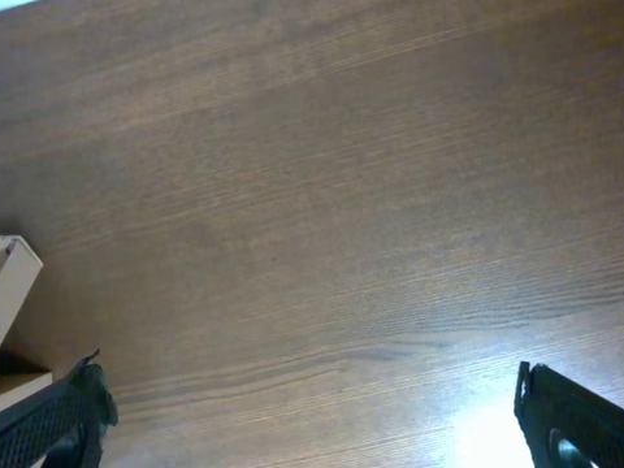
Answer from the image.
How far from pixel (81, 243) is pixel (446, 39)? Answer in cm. approx 40.2 centimetres
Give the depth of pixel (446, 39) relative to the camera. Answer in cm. 39.6 centimetres from the camera.
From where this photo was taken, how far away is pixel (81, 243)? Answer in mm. Maybe 410 millimetres.
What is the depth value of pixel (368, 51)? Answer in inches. That's 15.7 inches.
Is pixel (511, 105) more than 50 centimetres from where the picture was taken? no
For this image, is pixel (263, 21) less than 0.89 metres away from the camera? yes
